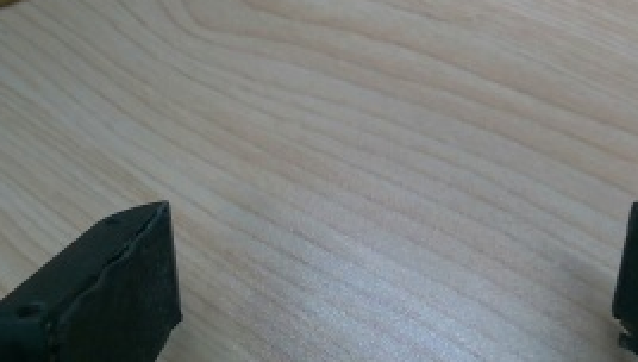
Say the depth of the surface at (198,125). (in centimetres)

14 cm.

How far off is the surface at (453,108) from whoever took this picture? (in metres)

0.13 m.

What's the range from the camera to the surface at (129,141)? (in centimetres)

14 cm.

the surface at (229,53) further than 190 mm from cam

No.

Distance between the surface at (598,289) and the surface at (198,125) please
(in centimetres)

10 cm.

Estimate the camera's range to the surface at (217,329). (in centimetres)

11 cm.

